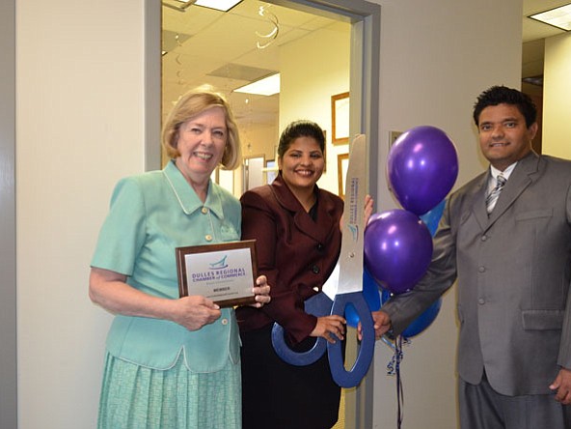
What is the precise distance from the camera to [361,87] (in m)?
2.49

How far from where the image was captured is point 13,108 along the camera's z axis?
1.65m

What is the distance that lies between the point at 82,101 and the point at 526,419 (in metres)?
1.80

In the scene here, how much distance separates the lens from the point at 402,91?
2606mm

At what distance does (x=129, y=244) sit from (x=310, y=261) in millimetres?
658

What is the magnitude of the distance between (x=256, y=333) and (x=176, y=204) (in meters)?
0.60

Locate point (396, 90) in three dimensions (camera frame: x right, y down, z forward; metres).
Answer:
(0.57, -0.63, 2.59)

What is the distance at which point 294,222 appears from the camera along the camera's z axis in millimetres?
1760

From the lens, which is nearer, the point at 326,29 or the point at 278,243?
the point at 278,243

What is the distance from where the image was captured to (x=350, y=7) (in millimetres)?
2345

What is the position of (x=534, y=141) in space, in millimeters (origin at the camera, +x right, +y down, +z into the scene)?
(3096, -904, 6287)

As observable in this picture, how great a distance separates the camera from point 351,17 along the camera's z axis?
2.42m

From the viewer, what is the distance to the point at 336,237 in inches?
71.9

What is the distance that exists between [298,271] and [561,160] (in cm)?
94

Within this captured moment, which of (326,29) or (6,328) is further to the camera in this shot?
(326,29)

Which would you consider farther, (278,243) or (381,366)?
(381,366)

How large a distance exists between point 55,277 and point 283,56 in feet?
11.9

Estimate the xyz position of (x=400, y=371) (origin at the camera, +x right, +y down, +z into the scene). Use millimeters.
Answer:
(601, 816, 2645)

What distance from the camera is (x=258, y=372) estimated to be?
1.76m

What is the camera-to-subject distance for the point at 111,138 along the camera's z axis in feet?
6.00

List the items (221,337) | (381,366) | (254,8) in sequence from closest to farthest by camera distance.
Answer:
(221,337), (381,366), (254,8)

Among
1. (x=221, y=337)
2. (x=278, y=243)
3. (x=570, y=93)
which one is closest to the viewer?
(x=221, y=337)

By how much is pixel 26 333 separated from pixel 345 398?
1.52 meters
